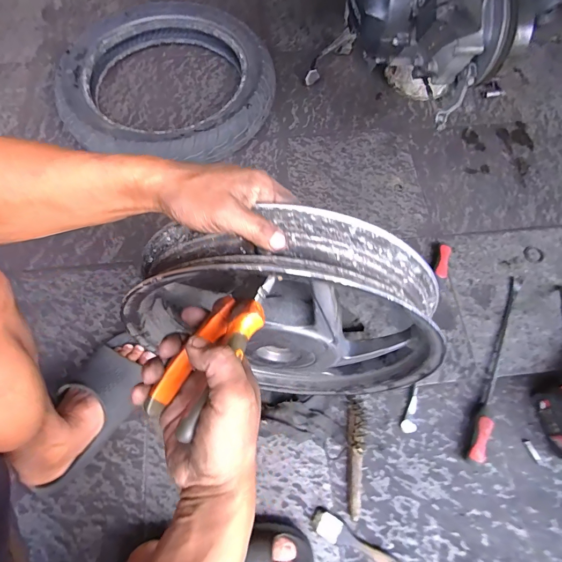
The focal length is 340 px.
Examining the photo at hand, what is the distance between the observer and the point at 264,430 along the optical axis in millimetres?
550

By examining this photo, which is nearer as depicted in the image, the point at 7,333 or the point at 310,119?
the point at 7,333

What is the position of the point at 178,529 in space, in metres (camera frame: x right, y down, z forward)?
(-0.068, 0.166, 0.227)

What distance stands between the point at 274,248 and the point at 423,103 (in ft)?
2.58

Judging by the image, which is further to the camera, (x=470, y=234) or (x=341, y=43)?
(x=341, y=43)

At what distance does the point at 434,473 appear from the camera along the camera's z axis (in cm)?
55.8

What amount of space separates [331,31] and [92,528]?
1.25 metres

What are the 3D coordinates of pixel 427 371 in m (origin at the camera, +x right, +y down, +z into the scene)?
(0.181, 0.112, 0.420)

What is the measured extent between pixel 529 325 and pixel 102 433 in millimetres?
790

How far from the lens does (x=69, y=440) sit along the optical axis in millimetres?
478

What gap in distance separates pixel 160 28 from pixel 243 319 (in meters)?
0.93

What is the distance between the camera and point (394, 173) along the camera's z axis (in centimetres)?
77.9

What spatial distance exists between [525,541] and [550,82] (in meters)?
1.05

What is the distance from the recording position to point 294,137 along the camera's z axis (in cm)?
80.8

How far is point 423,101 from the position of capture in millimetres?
853

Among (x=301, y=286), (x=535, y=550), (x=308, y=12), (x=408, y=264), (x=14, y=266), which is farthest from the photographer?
(x=308, y=12)

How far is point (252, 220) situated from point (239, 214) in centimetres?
1.1

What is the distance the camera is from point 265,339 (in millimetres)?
389

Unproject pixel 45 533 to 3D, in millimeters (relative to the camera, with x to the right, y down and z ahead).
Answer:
(-355, 382, 514)

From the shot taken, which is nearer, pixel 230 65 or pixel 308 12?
pixel 230 65

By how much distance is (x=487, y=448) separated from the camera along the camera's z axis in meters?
0.58

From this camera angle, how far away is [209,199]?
0.27 meters

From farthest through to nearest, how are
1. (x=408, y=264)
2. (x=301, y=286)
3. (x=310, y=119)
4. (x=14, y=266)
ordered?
(x=310, y=119) → (x=14, y=266) → (x=301, y=286) → (x=408, y=264)
